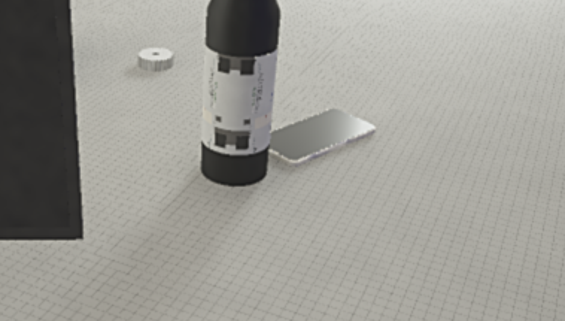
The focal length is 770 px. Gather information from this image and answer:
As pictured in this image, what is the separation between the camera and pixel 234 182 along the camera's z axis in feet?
2.752

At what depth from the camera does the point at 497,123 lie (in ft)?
3.409

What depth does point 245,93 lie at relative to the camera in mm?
789

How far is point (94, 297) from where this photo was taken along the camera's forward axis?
654 millimetres

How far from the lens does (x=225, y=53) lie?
0.770 metres
